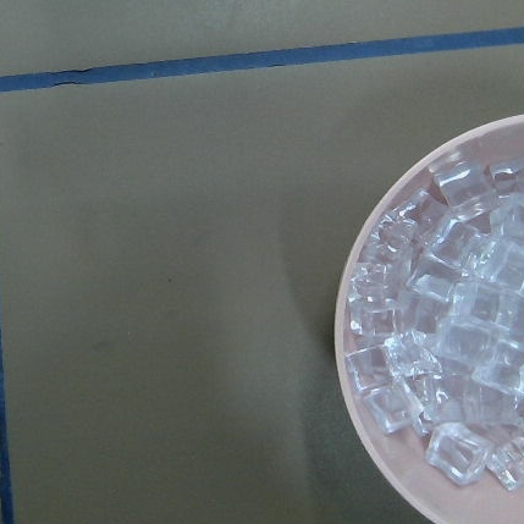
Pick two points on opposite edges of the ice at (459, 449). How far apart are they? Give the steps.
Actual size ≈ 2.6 cm
Opposite edges: (445, 473), (471, 430)
Apparent size = sqrt((471 - 445)^2 + (473 - 430)^2) = 50 px
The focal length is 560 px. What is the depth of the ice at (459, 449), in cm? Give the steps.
Distance from the camera = focal length * actual size / apparent size = 560 * 2.6 / 50 = 29.1 cm
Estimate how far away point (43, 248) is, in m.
0.362
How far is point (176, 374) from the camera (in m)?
0.357
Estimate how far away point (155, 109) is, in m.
0.357
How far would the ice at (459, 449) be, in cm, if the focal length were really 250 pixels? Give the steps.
Distance from the camera = focal length * actual size / apparent size = 250 * 2.6 / 50 = 13.0 cm
